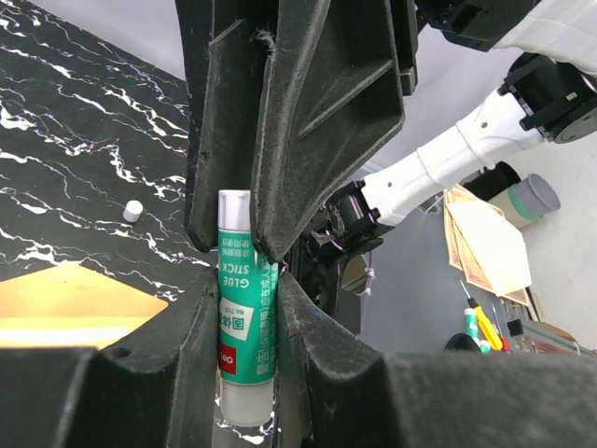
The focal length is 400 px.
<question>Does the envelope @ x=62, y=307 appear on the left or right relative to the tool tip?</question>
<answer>That's left.</answer>
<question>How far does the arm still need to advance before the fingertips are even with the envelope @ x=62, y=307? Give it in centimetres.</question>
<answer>Approx. 12 centimetres.</answer>
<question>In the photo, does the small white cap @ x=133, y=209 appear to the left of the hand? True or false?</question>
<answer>True.</answer>
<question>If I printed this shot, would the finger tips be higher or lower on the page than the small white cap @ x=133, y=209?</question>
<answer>In the shot, the finger tips appear lower than the small white cap @ x=133, y=209.</answer>
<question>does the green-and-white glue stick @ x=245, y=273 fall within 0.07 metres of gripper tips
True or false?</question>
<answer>True.</answer>
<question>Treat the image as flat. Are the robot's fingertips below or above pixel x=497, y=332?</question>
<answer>The robot's fingertips appear above pixel x=497, y=332 in the image.</answer>
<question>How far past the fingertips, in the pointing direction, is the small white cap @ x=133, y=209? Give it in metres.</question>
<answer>0.26 metres in the pointing direction.</answer>
